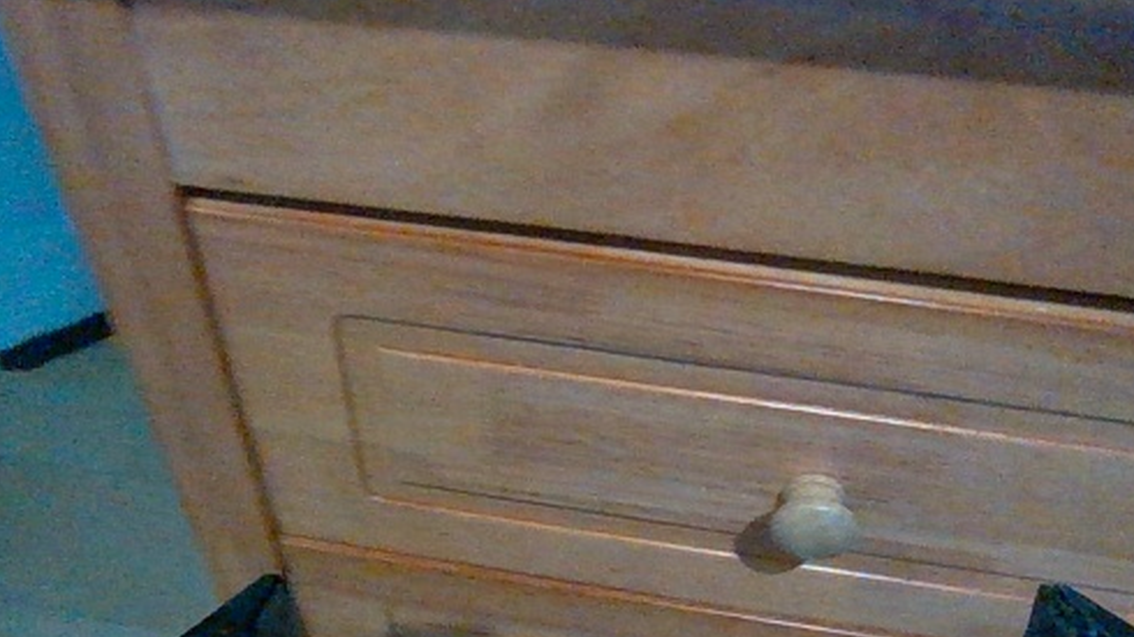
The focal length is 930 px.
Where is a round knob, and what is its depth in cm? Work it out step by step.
Location: (813, 524)
Edge pixels: (796, 477), (823, 559)
Size in pixels = √((823 − 796)² + (559 − 477)²) = 86 px
Physical size ≈ 2.5 cm
Depth = focal length × physical size ÷ size in pixels = 930 × 2.5 ÷ 86 = 27.0 cm
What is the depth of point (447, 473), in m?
0.30
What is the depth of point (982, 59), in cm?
17.7
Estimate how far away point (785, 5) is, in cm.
17.6
